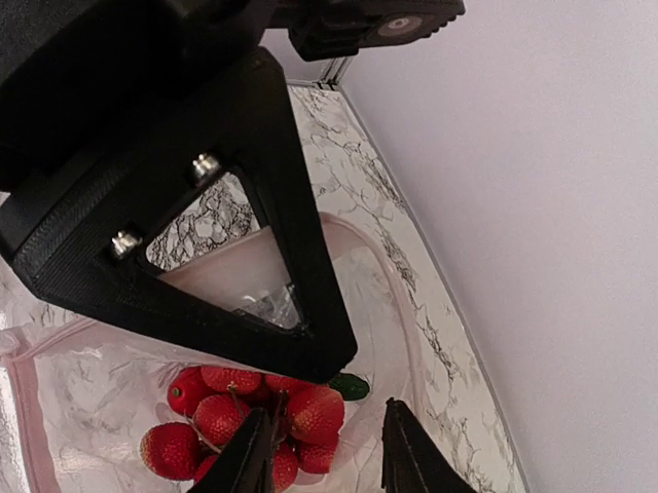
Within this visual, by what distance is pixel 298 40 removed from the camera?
0.311ft

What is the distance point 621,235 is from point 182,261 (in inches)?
20.54

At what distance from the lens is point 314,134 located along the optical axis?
585 millimetres

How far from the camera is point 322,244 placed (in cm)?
8.3

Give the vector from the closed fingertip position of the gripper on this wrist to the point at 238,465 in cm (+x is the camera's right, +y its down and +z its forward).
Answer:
(-2.0, -0.2, -2.7)

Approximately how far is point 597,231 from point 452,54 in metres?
0.348

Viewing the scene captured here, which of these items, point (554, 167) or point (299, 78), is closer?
point (554, 167)

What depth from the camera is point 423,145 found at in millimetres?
573

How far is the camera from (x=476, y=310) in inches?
20.36

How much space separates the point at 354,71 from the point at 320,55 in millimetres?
667

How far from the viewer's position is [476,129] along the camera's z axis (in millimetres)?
482

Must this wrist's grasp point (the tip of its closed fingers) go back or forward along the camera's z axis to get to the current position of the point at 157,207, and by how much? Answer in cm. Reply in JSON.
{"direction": "back", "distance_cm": 3.4}

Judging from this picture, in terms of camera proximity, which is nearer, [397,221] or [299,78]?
[397,221]

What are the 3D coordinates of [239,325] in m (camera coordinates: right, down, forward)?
(-0.018, 0.018, 0.076)

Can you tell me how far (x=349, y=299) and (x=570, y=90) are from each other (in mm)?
403

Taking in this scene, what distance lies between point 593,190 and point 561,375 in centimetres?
25.5

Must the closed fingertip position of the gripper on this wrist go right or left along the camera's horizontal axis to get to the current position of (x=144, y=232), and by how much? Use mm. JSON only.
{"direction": "left", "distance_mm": 34}

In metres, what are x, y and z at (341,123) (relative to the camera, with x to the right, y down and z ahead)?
(0.039, -0.223, 0.633)

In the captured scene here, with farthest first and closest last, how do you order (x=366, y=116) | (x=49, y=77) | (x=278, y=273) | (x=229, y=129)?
1. (x=366, y=116)
2. (x=278, y=273)
3. (x=229, y=129)
4. (x=49, y=77)

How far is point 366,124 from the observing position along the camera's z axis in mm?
682

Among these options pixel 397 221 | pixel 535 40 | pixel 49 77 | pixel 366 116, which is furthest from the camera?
pixel 366 116

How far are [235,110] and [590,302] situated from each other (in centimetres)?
48.0

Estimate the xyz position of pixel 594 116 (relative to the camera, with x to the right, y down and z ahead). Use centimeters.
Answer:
(33.8, -15.7, 32.6)

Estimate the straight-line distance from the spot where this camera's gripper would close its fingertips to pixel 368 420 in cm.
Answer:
32.6

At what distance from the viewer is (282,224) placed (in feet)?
0.251

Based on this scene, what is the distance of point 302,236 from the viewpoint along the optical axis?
3.14 inches

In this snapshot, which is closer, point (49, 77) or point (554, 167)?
point (49, 77)
